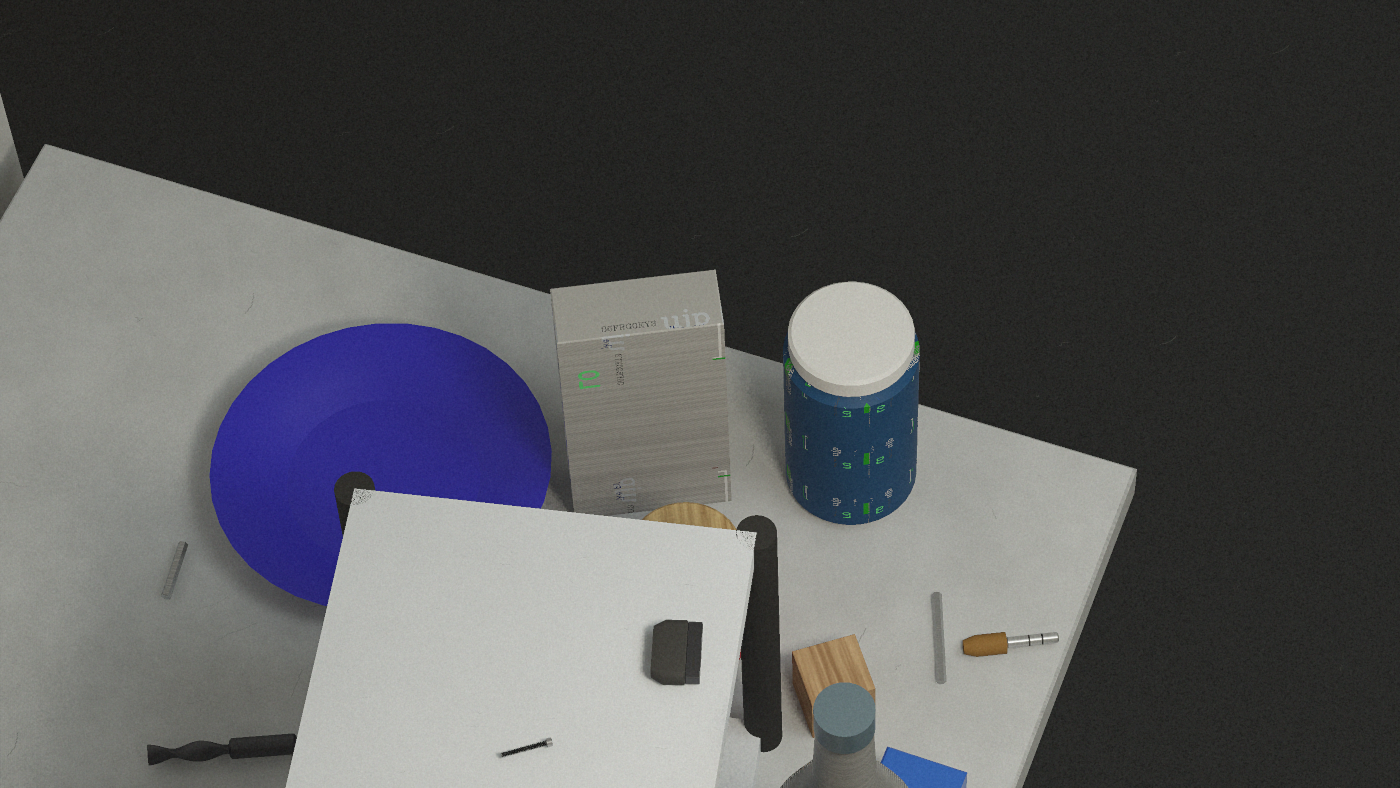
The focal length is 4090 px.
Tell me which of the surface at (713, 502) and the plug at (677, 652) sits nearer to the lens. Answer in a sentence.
Of the surface at (713, 502) and the plug at (677, 652), the shallower in depth is the plug at (677, 652).
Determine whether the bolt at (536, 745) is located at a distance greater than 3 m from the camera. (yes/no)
No.
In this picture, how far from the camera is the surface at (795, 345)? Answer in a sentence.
The camera is separated from the surface at (795, 345) by 2.26 m.
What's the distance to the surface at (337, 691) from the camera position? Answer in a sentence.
Along the camera's viewing axis, the surface at (337, 691) is 2.07 m out.
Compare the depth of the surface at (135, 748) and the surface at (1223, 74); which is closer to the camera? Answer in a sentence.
Between the surface at (135, 748) and the surface at (1223, 74), the one that comes first in depth is the surface at (135, 748).
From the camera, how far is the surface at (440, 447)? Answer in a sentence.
From where the picture was taken, the surface at (440, 447) is about 2.41 m away.
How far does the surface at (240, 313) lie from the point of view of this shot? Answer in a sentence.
The camera is separated from the surface at (240, 313) by 2.47 m.
